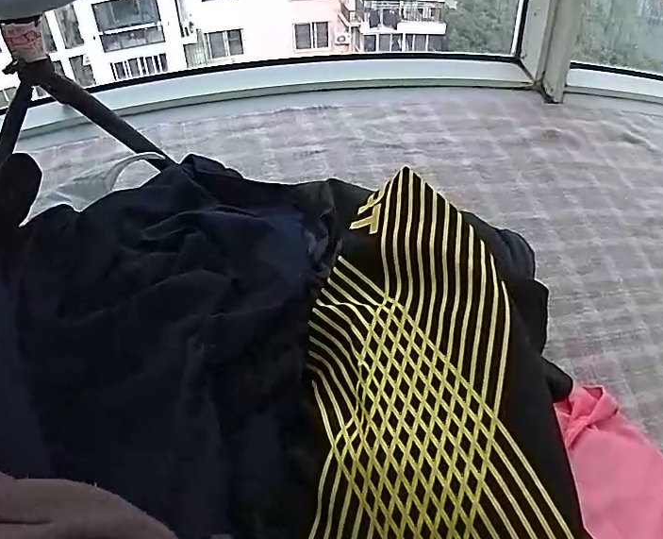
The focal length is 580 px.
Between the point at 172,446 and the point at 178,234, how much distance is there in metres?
0.154

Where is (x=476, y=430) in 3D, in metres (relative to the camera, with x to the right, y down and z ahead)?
(0.064, 0.065, 0.238)

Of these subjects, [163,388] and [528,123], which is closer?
[163,388]

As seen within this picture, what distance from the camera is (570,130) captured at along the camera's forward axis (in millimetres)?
633

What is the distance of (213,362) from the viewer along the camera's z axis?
0.907ft

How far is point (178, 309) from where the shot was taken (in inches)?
12.03

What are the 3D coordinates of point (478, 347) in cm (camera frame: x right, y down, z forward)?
(6.9, 3.3, 26.1)

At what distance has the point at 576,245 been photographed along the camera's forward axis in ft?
1.639

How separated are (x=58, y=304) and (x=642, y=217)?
53.7 cm

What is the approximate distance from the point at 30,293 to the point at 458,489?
0.252 meters

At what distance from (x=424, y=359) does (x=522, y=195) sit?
0.328m

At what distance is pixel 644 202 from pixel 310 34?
0.406 metres

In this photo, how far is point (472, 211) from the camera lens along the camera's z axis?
52.2 centimetres

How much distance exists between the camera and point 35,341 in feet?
0.913

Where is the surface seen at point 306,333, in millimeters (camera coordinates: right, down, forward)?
(-13, 33, 303)

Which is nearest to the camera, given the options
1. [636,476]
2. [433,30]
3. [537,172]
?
[636,476]

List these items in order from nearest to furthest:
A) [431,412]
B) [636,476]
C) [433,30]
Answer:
1. [431,412]
2. [636,476]
3. [433,30]

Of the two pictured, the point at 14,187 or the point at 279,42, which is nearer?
the point at 14,187

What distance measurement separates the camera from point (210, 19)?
605 mm

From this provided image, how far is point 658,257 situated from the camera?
0.499 meters

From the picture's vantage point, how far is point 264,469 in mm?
249

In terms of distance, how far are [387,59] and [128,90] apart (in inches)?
11.97
